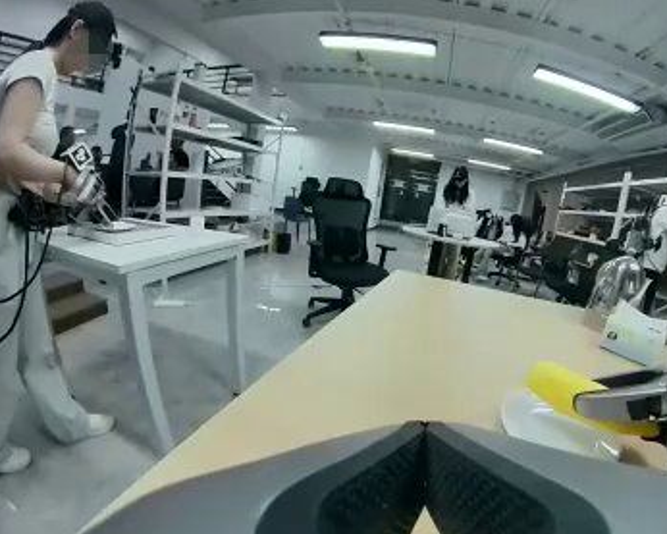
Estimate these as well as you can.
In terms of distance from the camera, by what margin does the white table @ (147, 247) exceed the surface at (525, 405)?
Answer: About 63 centimeters.
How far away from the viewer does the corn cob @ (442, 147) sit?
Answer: Not visible.
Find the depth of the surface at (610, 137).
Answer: About 267 centimeters.
